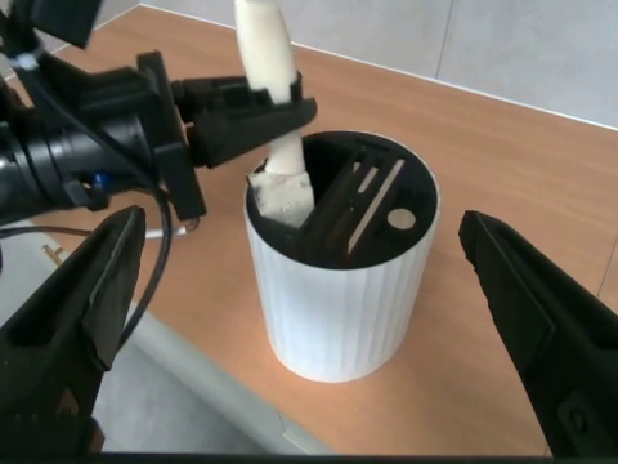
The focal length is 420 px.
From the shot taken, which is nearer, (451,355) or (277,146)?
(277,146)

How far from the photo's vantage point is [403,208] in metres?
0.323

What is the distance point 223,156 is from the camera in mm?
272

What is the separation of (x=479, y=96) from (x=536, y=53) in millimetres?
115

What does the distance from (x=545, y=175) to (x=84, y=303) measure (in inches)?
25.78

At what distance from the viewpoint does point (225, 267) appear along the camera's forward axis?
546 millimetres

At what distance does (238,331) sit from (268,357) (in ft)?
0.157

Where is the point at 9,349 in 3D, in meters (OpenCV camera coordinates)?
(-0.057, 0.022, 0.075)

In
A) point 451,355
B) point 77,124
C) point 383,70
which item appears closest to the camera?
point 77,124

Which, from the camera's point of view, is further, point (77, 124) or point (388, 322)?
point (388, 322)

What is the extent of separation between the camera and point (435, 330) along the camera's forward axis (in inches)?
18.80

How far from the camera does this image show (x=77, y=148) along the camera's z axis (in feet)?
0.792

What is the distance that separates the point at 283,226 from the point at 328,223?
3.5 centimetres

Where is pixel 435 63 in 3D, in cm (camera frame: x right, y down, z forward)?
(21.5, -28.8, 74.2)

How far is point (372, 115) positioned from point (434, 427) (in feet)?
1.625

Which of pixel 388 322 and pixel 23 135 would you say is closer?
pixel 23 135

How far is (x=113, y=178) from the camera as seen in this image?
25.4cm

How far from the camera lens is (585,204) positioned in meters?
0.588

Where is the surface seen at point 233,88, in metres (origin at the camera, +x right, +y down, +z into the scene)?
(-0.052, -0.098, 0.285)

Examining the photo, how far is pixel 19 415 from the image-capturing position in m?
0.063

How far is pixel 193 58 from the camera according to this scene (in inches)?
36.11

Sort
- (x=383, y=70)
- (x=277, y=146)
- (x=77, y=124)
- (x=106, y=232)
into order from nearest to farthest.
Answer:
(x=106, y=232) → (x=77, y=124) → (x=277, y=146) → (x=383, y=70)

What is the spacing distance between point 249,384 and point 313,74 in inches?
23.78
